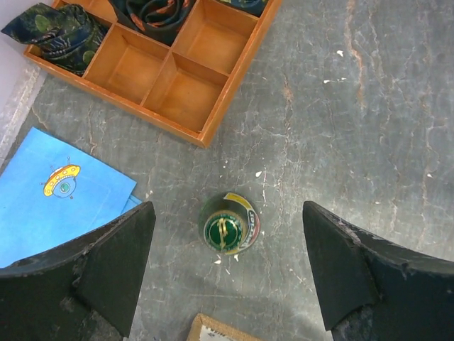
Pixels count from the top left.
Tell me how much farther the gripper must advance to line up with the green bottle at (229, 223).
Roughly 0.8 centimeters.
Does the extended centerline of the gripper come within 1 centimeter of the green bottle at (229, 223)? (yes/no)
No.
